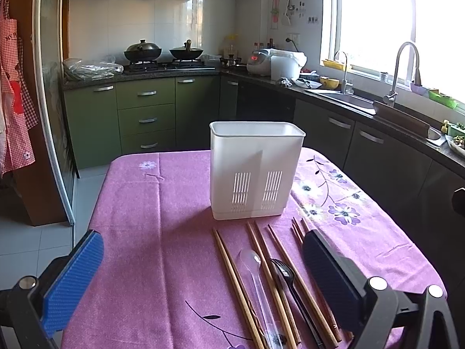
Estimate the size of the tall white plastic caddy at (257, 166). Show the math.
Real size ≈ 16.4 cm
Edges: (257, 121), (258, 216)
Size in pixels = √((258 − 257)² + (216 − 121)²) = 95 px
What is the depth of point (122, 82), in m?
1.655
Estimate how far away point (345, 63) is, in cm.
135.3
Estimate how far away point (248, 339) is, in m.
0.219
